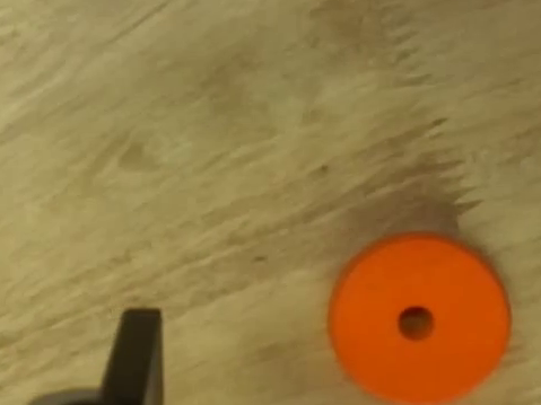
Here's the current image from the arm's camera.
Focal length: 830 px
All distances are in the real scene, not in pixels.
Going straight from the spot at pixel (72, 355) to the spot at pixel (384, 67) covers 9.7cm.
The distance from the camera to the spot at pixel (516, 397) comes out to 18.3cm.
The straight-line distance between the spot at pixel (251, 332) and the spot at pixel (256, 106) is 5.1cm.
